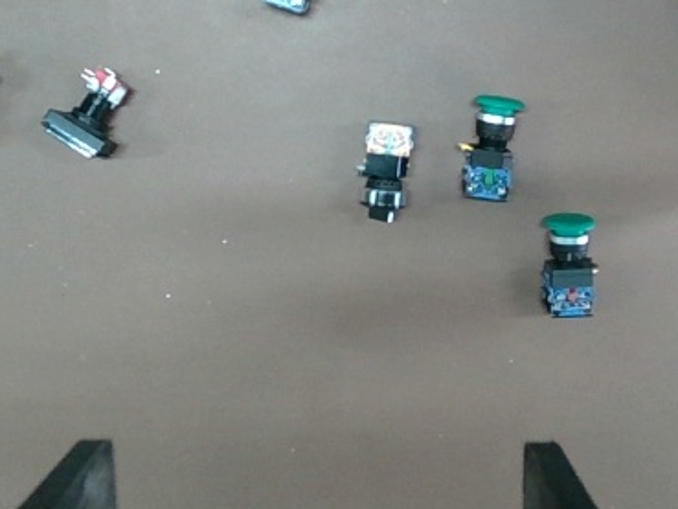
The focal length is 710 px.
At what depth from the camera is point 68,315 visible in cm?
60.8

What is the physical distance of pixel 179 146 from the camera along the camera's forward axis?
56.8 cm

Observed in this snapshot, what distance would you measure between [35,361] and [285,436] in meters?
0.223

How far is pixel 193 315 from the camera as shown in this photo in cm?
60.2

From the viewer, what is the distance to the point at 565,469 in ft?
0.445

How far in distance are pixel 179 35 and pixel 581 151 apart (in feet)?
1.081

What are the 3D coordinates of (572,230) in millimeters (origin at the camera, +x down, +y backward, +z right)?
(-19, -540, 179)

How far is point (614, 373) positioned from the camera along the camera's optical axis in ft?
1.954

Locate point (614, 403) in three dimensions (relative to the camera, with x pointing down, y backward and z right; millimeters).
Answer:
(124, -602, 232)

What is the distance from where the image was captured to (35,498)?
13.0 cm

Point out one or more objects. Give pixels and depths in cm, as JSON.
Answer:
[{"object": "green-capped push-buttons", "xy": [484, 147], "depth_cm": 54.1}]

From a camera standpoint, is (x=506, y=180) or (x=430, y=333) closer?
(x=506, y=180)

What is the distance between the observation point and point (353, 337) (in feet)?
1.968

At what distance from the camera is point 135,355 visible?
0.614 m

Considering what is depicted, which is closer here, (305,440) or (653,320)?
(653,320)

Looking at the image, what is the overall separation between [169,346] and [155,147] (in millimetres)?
167

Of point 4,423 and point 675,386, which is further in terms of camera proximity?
point 4,423
